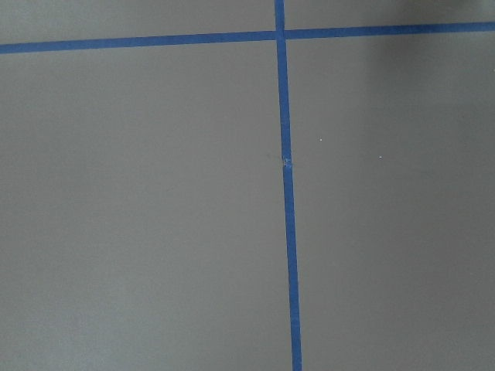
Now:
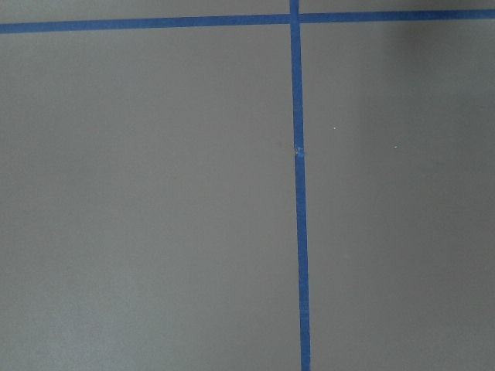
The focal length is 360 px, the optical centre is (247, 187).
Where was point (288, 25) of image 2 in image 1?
[275, 41]
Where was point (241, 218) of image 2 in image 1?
[232, 228]
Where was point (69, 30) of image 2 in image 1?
[64, 49]
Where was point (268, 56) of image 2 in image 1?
[256, 71]
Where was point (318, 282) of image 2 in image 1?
[308, 290]
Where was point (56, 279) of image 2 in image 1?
[52, 291]
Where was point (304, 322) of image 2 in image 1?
[295, 330]
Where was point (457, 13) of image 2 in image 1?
[437, 27]
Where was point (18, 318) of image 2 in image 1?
[16, 330]
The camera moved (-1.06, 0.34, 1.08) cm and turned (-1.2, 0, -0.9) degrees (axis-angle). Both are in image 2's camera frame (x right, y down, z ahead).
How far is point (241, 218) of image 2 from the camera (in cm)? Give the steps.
Match in image 1: (232, 228)
Lens distortion: small
Corrected for the turn = (232, 228) rotated by (1.2, 0, 0.9) degrees = (231, 220)
Disparity in x = 231 - 241 = -10 px
Pixels from centre = 231 - 247 = -16 px
Depth = (focal length * move right - pixels from centre * move ahead) / disparity = (360 * (-1.06) - (-16) * 1.08) / (-10) = (-381.6 - (-17.28)) / (-10) = -364.32 / (-10) = 36.4 cm
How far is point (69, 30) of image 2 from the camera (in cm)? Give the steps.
Match in image 1: (64, 49)
Lens distortion: small
Corrected for the turn = (64, 49) rotated by (1.2, 0, 0.9) degrees = (65, 37)
Disparity in y = 37 - 30 = 7 px, too small to triangulate
Depth by eye ≈ 36.5 cm
